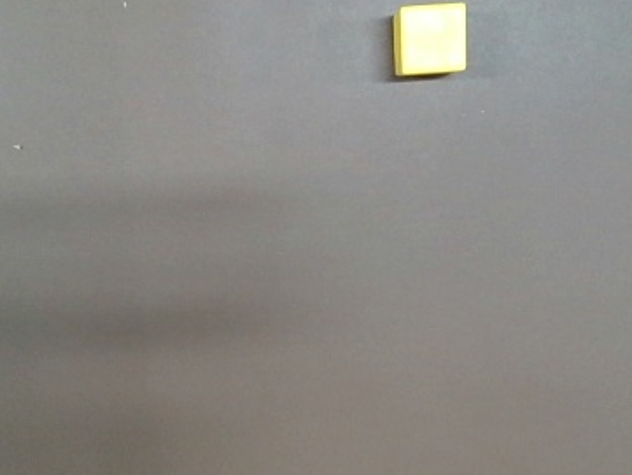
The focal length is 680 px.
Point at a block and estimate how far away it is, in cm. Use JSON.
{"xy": [429, 32], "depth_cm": 52.4}
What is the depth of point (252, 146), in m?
0.586
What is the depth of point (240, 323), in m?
0.625
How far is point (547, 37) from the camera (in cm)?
55.9
